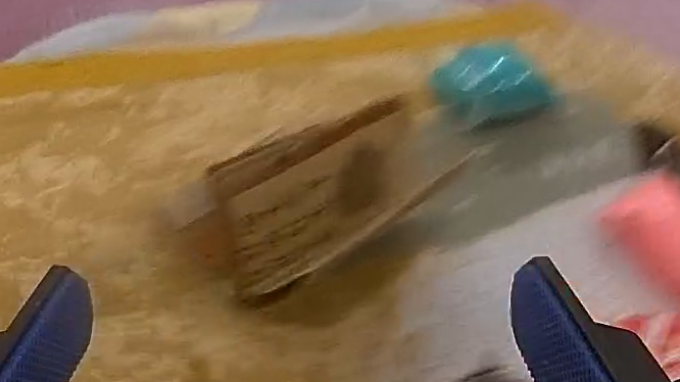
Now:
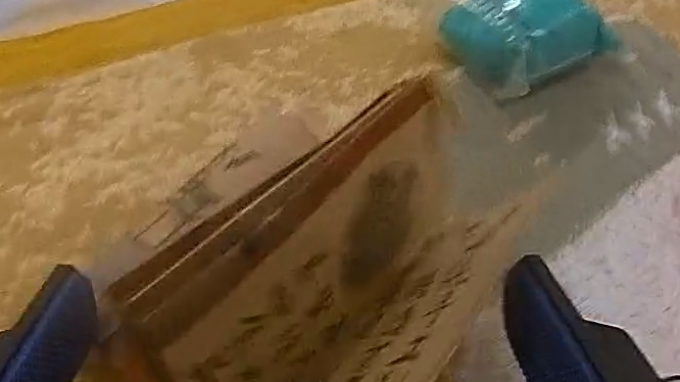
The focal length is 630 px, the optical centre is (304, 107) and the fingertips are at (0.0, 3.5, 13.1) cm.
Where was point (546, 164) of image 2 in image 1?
[489, 179]
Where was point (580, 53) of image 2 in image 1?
[528, 105]
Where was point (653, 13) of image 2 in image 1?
[610, 83]
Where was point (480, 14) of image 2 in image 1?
[460, 71]
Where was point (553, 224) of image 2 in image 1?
[483, 219]
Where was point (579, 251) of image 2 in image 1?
[499, 241]
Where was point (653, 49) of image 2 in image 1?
[602, 110]
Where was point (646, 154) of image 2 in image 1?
[574, 182]
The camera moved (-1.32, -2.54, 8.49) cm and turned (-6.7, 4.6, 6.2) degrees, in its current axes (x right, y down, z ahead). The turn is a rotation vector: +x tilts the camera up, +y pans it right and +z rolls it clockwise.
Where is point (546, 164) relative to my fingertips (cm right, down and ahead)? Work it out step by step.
Match in image 1: (489, 179)
Lens distortion: large, but it mostly cancels out here
Without the rotation = (489, 179) rotated by (6.7, -4.6, -6.2) degrees = (437, 87)
Disparity in x = 437 - 546 = -109 px
Pixels from centre = 437 - 304 = 133 px
Depth = (focal length * move right - pixels from centre * move ahead) / disparity = (630 * (-1.32) - 133 * 8.49) / (-109) = (-831.6 - 1129.17) / (-109) = -1960.77 / (-109) = 18.0 cm
Right of the camera ≈ 7.3 cm
Down from the camera ≈ 1.7 cm
Offset = (right, down, depth) - fingertips = (7.3, 1.7, 18.0) - (0.0, 3.5, 13.1) = (7.3, -1.8, 4.9) cm
If I closed now, would that point be between the fingertips? no
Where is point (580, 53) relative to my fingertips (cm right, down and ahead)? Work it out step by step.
Match in image 1: (528, 105)
Lens distortion: large, but it mostly cancels out here
Without the rotation = (528, 105) rotated by (6.7, -4.6, -6.2) degrees = (469, 11)
Disparity in x = 469 - 580 = -111 px
Pixels from centre = 469 - 304 = 165 px
Depth = (focal length * move right - pixels from centre * move ahead) / disparity = (630 * (-1.32) - 165 * 8.49) / (-111) = (-831.6 - 1400.85) / (-111) = -2232.45 / (-111) = 20.1 cm
Right of the camera ≈ 9.5 cm
Down from the camera ≈ -1.9 cm
Offset = (right, down, depth) - fingertips = (9.5, -1.9, 20.1) - (0.0, 3.5, 13.1) = (9.5, -5.4, 7.0) cm
If I closed now, would that point be between the fingertips? no
